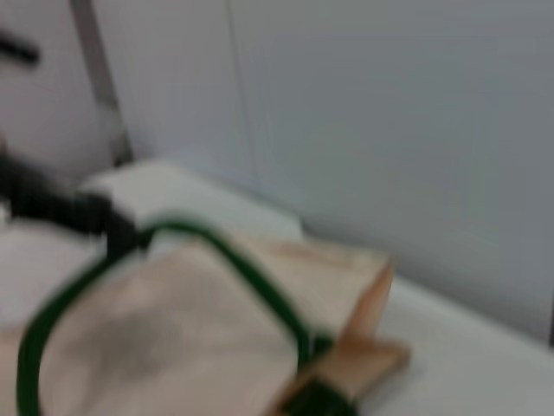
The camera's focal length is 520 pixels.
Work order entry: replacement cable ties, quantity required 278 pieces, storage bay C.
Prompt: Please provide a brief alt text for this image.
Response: Blurry beige bag with green handle

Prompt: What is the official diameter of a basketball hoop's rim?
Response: 18 inches (about 46 cm)

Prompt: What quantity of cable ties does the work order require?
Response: The work order requires 278 pieces.

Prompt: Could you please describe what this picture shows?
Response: The picture is a blurry view of a beige bag-like item with a dark green handle on a white surface, with a dark gripper-like object at the left and a pale grey panel behind.

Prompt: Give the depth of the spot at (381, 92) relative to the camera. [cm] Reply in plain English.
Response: In this image, the depth of the spot at (381, 92) is roughly 44.0 cm.

